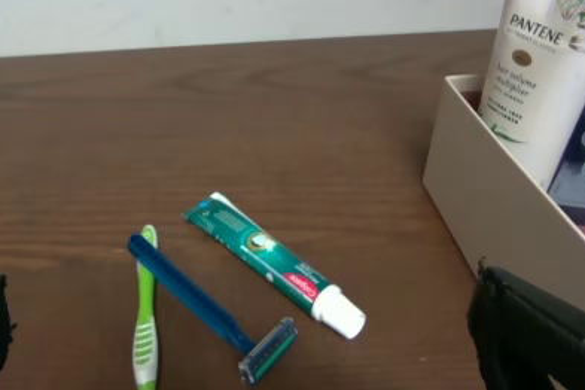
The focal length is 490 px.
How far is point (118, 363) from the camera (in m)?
0.258
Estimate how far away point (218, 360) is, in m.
0.257
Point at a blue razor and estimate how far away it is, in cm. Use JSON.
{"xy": [261, 353], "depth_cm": 24.7}
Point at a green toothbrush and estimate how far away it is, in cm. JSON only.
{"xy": [145, 334], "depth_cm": 25.6}
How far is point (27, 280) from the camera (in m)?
0.310
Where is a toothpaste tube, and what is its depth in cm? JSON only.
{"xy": [218, 218], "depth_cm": 33.1}
